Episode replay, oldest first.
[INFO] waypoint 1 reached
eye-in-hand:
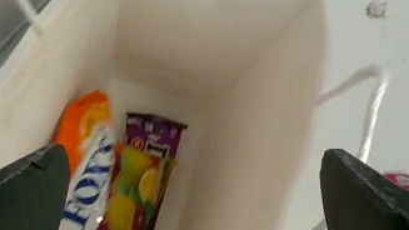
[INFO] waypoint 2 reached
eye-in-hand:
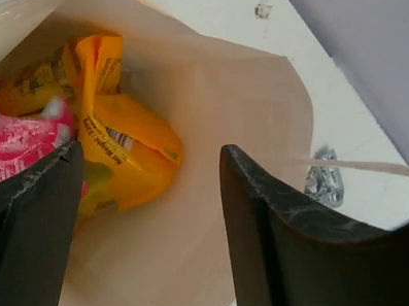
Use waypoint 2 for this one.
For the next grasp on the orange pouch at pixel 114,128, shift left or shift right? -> Left
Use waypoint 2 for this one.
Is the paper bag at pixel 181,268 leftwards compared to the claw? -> No
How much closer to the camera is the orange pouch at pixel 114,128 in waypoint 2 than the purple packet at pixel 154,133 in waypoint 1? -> 192 millimeters
